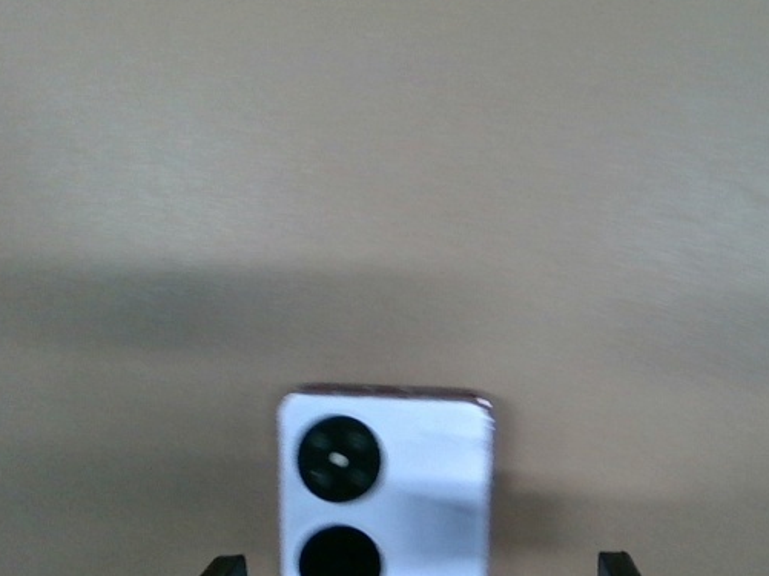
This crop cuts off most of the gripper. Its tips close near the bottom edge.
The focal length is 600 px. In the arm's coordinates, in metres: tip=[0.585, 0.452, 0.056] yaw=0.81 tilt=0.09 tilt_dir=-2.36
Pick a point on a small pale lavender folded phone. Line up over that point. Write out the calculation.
Small pale lavender folded phone: at (386, 507)
Spot straight below the gripper: (442, 504)
Error right in the image ≈ -0.021 m
Error up in the image ≈ -0.002 m
Image right, in the arm's axes = (cos(yaw), sin(yaw)) = (cos(0.81), sin(0.81)) = (0.689, 0.724)
Image up, in the arm's axes = (-sin(yaw), cos(yaw)) = (-0.724, 0.689)
Move = error right · image right + error up · image up = -0.021 · (0.689, 0.724) + (-0.002) · (-0.724, 0.689) = (-0.013, -0.017) m
Goal = tip + move = (0.585, 0.452) + (-0.013, -0.017) = (0.572, 0.435) m
Length of the move = √((-0.013)² + (-0.017)²) = 0.021 m
Already lined up (within 0.02 m)? 0.021 ≥ 0.02, so no
